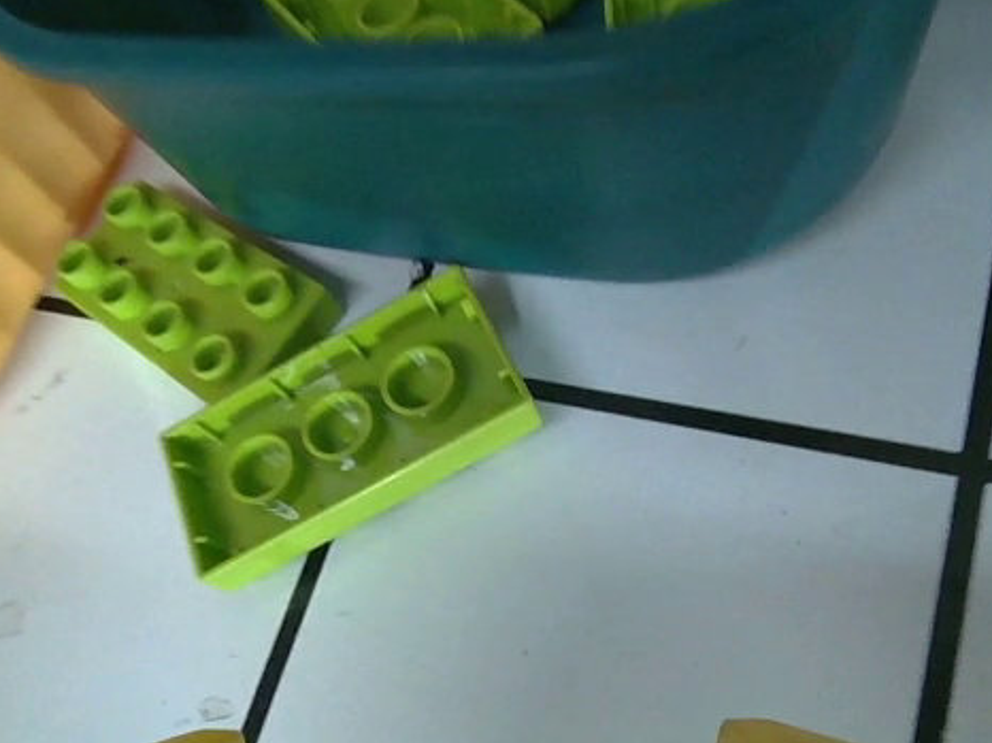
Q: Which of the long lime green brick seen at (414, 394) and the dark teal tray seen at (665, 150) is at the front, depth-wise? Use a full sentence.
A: From the camera's viewpoint, the closer of the long lime green brick seen at (414, 394) and the dark teal tray seen at (665, 150) is the dark teal tray.
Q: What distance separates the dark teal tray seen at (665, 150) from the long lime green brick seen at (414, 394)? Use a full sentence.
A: distance from the dark teal tray seen at (665, 150) to the long lime green brick seen at (414, 394) is roughly 6.1 centimeters
